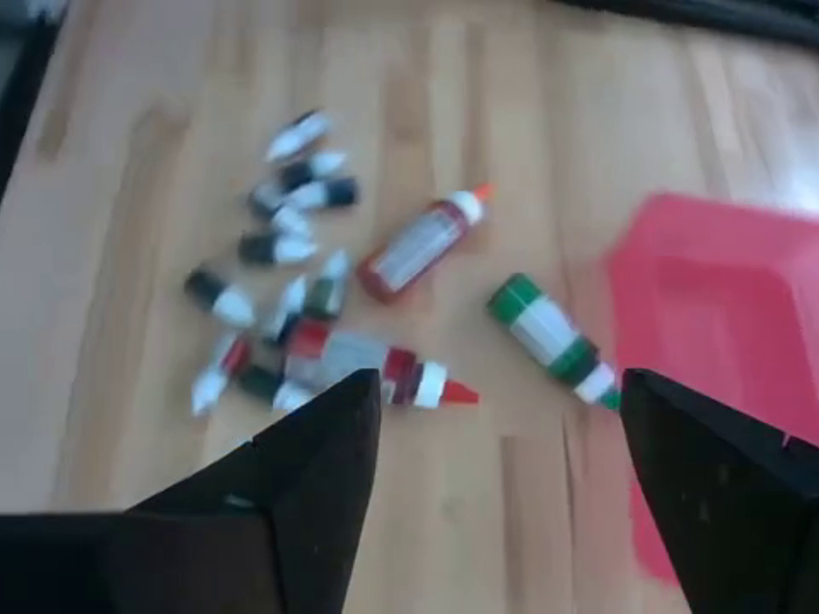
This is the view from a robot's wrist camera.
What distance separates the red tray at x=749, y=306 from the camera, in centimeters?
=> Roughly 44.4 centimeters.
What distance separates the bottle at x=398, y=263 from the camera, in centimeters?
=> Roughly 35.3 centimeters.
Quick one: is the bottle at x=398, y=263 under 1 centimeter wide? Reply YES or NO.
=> NO.
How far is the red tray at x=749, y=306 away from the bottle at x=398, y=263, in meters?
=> Roughly 0.287 meters.
